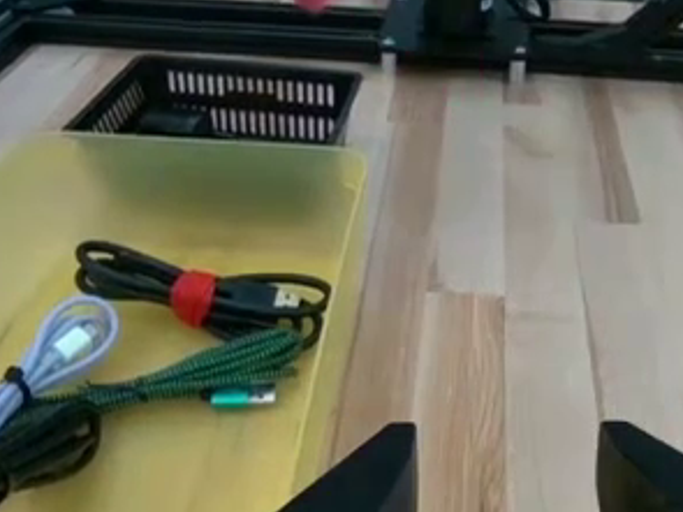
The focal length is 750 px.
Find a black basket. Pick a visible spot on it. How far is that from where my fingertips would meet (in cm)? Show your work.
Where the fingertips would meet: pixel (517, 458), depth ≈ 11.0 cm
Black basket: pixel (177, 98), depth ≈ 49.2 cm
Ahead = object depth - fingertip depth = 49.2 - 11.0 = 38.2 cm
Right of the fingertips ≈ -18.8 cm
Down from the fingertips ≈ -17.0 cm
Distance = √(ahead² + right² + down²) = √(38.2² + (-18.8)² + (-17.0)²) = 45.8 cm
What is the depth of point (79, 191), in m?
0.415
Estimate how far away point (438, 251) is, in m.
0.446
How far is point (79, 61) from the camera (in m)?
0.614
